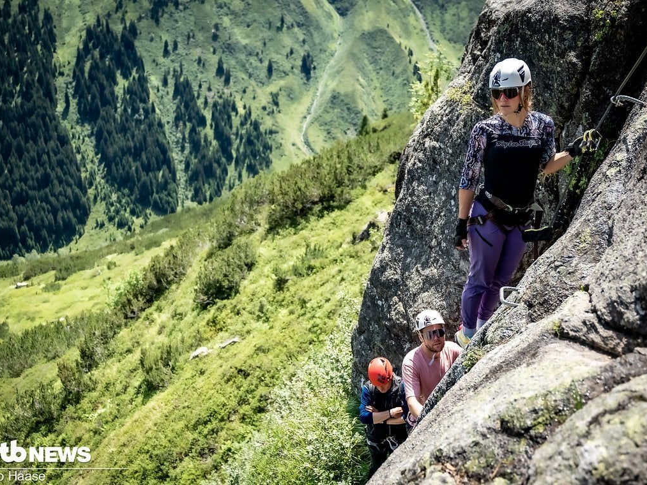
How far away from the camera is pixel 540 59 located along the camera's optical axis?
26.1 feet

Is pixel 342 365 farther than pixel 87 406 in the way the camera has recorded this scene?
No

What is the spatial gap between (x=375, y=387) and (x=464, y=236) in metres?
3.11

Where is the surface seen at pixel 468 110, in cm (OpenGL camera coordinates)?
(258, 236, -903)

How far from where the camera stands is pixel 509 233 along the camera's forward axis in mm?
6866

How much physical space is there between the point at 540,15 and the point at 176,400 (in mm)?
15279

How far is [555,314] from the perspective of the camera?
451 cm

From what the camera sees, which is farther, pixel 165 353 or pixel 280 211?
pixel 280 211

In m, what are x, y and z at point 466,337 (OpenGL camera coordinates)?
(2.15, -1.43, -7.63)

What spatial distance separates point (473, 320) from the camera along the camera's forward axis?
7.39 m

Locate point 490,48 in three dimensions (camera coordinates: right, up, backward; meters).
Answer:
(2.91, 3.37, -8.82)

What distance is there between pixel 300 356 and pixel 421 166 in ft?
26.8

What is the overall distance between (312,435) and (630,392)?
908cm

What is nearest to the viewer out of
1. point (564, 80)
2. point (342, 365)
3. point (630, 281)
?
point (630, 281)

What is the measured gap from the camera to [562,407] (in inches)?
138

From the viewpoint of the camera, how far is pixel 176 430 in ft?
51.2

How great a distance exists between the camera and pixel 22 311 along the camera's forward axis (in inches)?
2776

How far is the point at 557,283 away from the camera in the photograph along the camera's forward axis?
5.10 metres

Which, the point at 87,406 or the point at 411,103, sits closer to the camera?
the point at 87,406

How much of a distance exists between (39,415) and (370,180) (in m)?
19.5

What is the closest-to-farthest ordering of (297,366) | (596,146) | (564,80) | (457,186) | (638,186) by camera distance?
(638,186) → (596,146) → (564,80) → (457,186) → (297,366)

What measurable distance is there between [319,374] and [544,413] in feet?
33.2

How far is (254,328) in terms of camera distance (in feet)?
62.1
